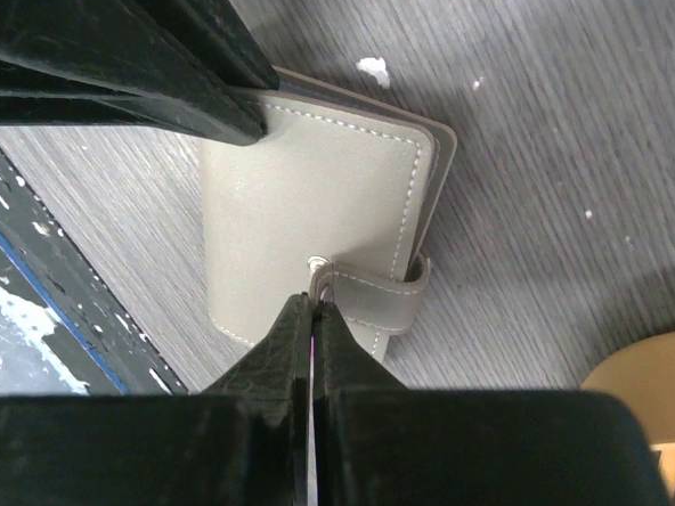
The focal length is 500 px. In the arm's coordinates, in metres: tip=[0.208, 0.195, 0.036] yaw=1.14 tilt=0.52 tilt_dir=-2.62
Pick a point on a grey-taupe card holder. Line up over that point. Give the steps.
Grey-taupe card holder: pixel (320, 196)
Where the gripper would land: (351, 257)
Gap right in the picture ≈ -0.003 m
Gap up in the picture ≈ 0.033 m
Picture right, in the arm's axes = (cos(yaw), sin(yaw)) = (cos(1.14), sin(1.14)) = (0.418, 0.909)
Picture up, in the arm's axes = (-sin(yaw), cos(yaw)) = (-0.909, 0.418)
Move = gap right × picture right + gap up × picture up = -0.003 × (0.418, 0.909) + 0.033 × (-0.909, 0.418) = (-0.031, 0.011) m
Goal = tip + move = (0.208, 0.195) + (-0.031, 0.011) = (0.177, 0.206) m
Distance to move = √((-0.031)² + 0.011²) = 0.033 m
Already lined up (within 0.02 m)? 0.033 ≥ 0.02, so no
